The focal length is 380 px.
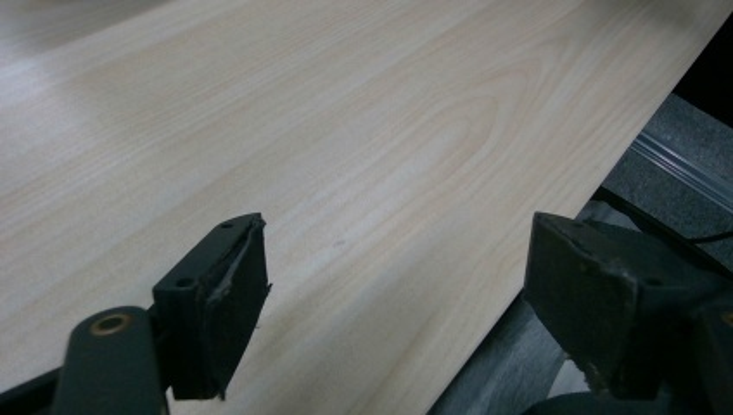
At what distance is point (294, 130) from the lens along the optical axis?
0.529ft

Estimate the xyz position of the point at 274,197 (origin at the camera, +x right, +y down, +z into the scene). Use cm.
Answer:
(-3.6, -0.4, 14.4)

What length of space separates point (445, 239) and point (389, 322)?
3.9 centimetres

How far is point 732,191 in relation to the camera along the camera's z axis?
1138mm

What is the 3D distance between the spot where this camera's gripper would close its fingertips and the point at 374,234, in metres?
0.030

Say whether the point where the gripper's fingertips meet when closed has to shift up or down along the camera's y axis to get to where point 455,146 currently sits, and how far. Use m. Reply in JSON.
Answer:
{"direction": "up", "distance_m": 0.035}

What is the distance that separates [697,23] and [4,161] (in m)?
0.389

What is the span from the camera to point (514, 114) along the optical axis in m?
0.185

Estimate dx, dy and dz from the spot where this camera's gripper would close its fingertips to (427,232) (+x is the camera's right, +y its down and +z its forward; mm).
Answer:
(14, 2, 33)

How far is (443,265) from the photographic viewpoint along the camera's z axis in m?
0.140

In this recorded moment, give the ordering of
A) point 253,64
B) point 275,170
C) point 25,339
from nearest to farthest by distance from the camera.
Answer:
1. point 25,339
2. point 275,170
3. point 253,64

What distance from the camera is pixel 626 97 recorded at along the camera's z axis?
8.01 inches

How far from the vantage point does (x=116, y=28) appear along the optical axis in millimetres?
176

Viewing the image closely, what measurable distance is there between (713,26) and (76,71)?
37.6cm

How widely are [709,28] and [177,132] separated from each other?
33.4 centimetres

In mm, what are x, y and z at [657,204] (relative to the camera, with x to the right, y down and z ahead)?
(841, -8, 1075)

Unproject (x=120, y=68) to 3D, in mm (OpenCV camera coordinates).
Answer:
(-109, -62, 165)

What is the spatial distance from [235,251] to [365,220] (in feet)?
0.231

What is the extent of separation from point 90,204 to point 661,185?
4.532 feet

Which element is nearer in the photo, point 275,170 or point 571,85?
point 275,170

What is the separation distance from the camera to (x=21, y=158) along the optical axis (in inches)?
5.44

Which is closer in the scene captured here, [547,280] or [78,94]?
[547,280]

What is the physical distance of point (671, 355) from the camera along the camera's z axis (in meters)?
0.063

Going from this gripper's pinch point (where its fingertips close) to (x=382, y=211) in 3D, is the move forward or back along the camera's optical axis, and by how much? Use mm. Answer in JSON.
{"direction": "forward", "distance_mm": 34}

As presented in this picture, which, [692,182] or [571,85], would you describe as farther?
[692,182]

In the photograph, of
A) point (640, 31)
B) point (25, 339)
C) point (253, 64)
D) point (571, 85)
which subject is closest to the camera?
point (25, 339)

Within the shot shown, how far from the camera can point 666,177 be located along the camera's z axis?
1128 millimetres
